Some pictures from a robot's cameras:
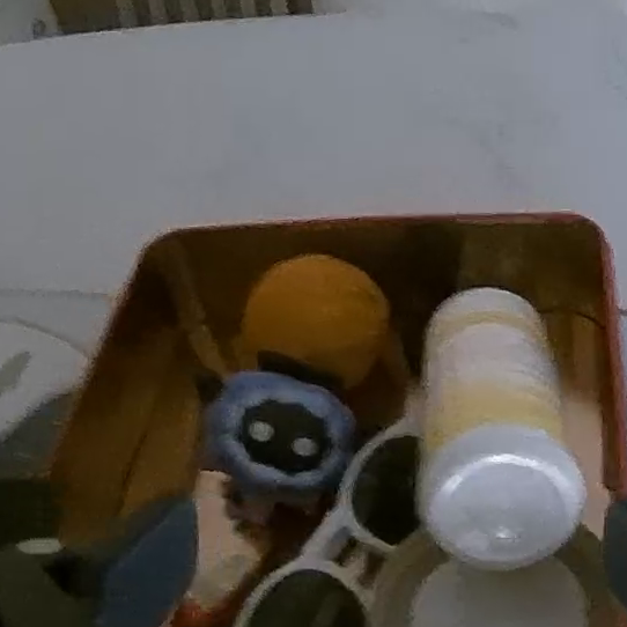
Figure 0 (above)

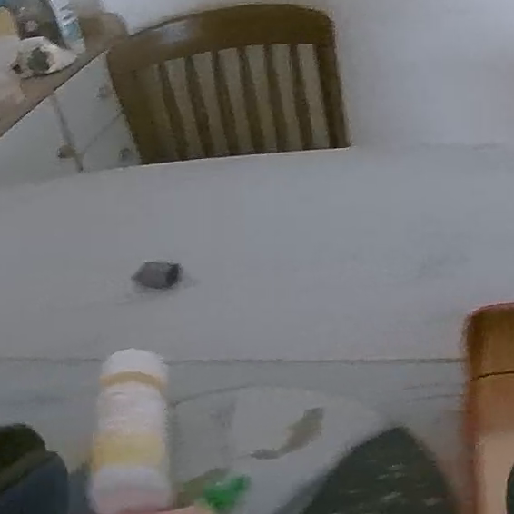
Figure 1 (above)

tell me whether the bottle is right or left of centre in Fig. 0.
right
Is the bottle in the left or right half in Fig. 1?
left
